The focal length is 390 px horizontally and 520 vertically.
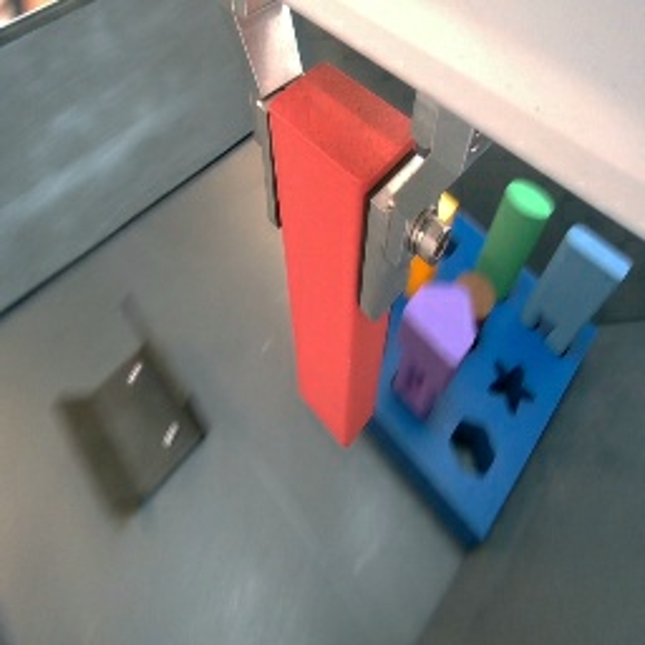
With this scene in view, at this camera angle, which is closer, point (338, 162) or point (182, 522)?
point (338, 162)

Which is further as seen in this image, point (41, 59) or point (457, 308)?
point (41, 59)

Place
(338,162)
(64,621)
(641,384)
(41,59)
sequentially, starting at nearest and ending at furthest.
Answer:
(338,162) < (64,621) < (641,384) < (41,59)

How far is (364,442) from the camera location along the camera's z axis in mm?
425

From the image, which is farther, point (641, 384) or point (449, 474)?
point (641, 384)

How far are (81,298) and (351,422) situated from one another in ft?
1.419

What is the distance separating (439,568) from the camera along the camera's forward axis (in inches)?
14.75

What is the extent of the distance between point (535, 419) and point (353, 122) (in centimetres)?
35.4

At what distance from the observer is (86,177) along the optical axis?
520mm

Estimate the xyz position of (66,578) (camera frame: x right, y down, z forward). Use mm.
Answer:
(-237, 183, 372)

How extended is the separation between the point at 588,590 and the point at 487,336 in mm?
190

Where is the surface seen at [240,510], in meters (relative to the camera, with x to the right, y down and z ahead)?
(-0.076, 0.143, 0.397)

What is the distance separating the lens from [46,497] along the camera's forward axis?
0.401 metres

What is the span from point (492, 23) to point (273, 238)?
0.489 metres

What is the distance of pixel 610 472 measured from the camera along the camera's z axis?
0.345 meters

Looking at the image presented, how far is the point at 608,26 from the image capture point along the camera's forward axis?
54mm

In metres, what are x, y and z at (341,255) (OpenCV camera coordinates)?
(0.009, -0.017, 0.131)

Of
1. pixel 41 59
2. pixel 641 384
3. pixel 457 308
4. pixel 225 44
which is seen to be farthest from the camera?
pixel 225 44

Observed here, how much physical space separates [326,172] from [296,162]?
14mm

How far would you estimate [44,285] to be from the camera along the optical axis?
0.508 m

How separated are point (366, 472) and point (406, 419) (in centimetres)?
6.5

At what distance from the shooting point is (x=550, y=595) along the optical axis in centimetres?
30.7

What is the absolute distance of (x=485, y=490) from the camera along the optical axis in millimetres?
356
